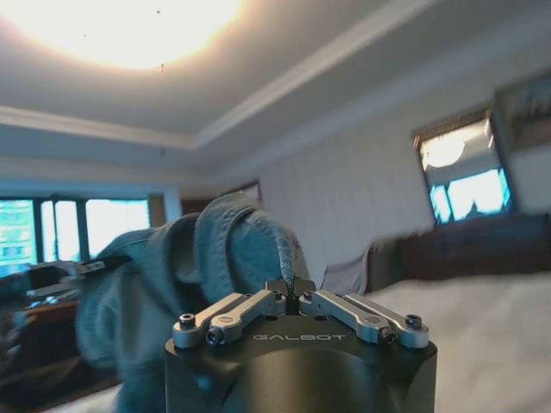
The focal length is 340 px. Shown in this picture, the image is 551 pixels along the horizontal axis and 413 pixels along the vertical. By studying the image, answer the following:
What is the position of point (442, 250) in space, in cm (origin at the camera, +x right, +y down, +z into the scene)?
(146.3, 36.5, 285.8)

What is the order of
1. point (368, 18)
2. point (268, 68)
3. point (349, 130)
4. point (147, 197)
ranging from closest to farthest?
point (368, 18) < point (268, 68) < point (349, 130) < point (147, 197)

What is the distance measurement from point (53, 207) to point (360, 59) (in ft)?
13.752

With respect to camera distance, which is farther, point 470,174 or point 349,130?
point 349,130

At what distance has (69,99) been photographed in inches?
122.58

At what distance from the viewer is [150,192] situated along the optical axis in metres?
5.365

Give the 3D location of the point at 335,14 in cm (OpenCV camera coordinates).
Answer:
(49.4, -150.4, 259.0)

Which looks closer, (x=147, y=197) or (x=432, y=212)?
(x=432, y=212)

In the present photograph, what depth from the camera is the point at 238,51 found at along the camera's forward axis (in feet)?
9.354

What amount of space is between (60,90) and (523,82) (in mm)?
4027

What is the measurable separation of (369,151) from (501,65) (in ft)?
4.660

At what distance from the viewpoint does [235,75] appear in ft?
10.497

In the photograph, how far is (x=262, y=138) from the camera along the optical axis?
460.8 centimetres

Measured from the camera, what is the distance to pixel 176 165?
510.8 centimetres

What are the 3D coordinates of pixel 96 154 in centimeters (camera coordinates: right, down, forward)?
(-219.3, -67.5, 420.7)

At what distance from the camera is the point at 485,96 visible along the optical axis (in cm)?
304.1

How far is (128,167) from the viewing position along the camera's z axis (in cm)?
483.5

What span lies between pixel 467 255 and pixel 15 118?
4216 millimetres

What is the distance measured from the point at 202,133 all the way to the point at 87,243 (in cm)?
225.3

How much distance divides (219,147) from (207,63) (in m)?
1.765

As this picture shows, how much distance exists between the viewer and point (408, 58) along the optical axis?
3156 millimetres

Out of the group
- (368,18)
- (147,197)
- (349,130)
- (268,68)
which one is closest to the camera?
(368,18)
